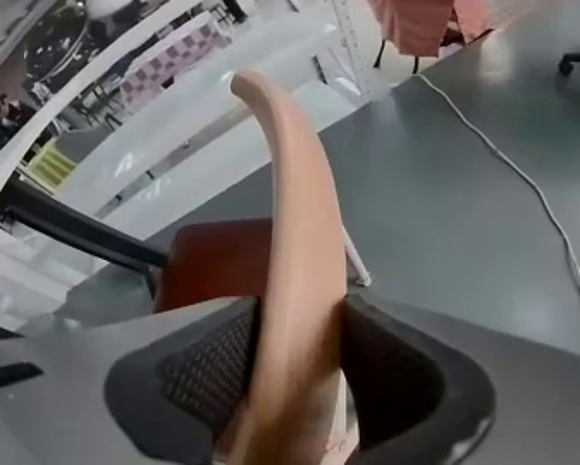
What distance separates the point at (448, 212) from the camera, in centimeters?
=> 69.9 cm
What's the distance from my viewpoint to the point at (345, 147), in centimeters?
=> 96.3 cm
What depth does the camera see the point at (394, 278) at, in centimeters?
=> 70.3 cm
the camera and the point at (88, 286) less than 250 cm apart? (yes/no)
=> yes
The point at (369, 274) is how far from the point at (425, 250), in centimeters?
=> 17.4 cm
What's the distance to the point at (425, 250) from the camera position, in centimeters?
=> 69.2 cm
